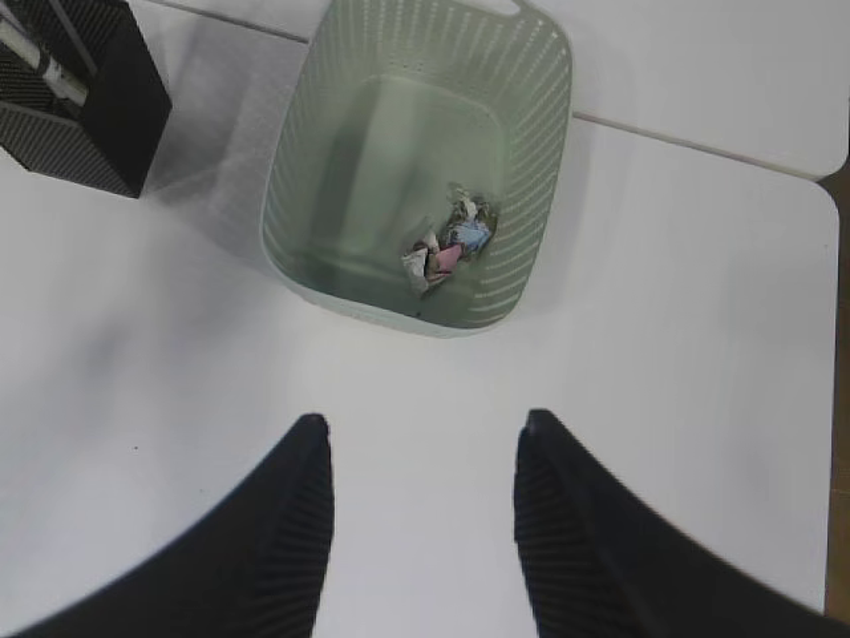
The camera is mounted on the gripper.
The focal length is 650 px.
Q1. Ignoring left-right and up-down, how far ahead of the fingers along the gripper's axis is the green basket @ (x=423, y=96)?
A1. It's 0.388 metres.

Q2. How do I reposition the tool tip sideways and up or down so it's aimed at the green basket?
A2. You'd go 0.008 metres right and 0.007 metres up.

